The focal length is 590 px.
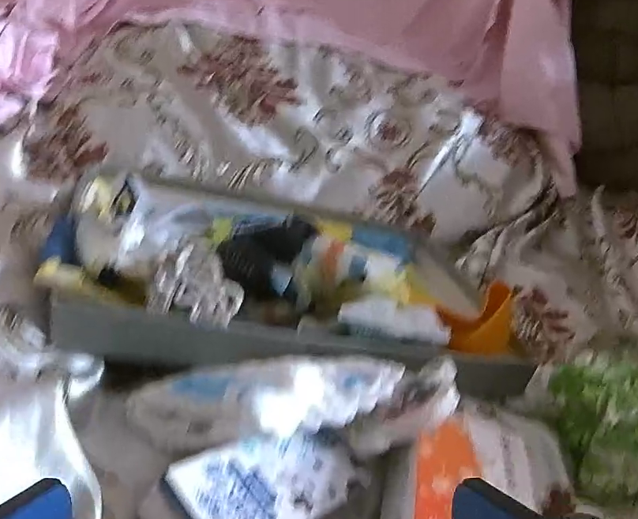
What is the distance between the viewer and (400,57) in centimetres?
88.2

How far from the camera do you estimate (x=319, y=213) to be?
0.605 metres

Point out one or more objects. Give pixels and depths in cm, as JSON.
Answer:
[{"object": "grey tray", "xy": [177, 329], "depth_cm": 33.1}, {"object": "blue-printed packet", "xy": [256, 497], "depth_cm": 25.5}, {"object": "white sock", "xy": [295, 398], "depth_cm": 27.9}]

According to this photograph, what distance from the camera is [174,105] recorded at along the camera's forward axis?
657mm

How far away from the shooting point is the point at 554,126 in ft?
2.754

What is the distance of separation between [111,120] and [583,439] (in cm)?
54.8

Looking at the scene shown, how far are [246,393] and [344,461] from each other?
7.4cm

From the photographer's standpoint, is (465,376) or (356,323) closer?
(356,323)

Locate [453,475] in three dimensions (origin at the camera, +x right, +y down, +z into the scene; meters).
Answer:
(0.071, 0.109, 0.285)

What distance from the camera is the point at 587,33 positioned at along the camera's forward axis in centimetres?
84.5

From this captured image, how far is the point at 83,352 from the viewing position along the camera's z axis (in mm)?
328

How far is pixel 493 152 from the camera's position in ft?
2.493

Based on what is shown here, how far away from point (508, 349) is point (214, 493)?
297 mm

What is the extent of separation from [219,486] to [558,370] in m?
0.279

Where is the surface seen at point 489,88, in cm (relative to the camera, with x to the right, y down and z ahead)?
(29.0, -29.4, 95.0)

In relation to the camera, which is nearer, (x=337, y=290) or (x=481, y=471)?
(x=481, y=471)

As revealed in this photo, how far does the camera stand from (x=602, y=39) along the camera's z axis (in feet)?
2.749

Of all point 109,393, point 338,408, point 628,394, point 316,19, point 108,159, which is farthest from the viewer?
point 316,19
